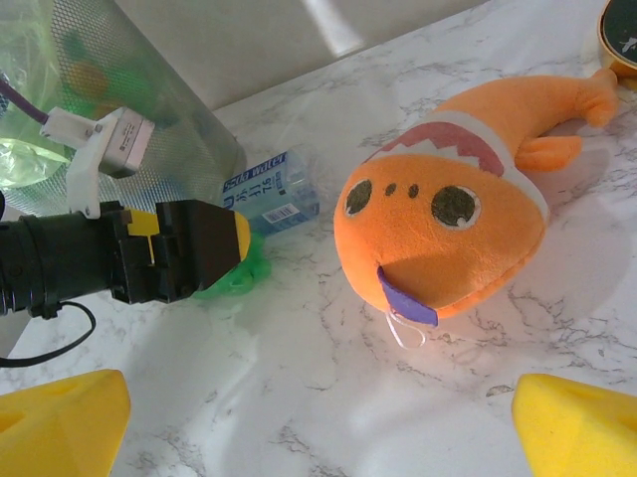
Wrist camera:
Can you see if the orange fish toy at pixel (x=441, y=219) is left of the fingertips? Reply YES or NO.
NO.
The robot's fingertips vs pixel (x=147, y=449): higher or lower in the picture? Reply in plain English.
In the picture, the robot's fingertips appear higher than pixel (x=147, y=449).
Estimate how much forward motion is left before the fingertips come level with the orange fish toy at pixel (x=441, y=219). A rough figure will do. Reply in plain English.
Moving straight along its axis, the tool tip reaches the level of the orange fish toy at pixel (x=441, y=219) after 11 cm.
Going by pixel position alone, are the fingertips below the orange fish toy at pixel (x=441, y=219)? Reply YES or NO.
YES.
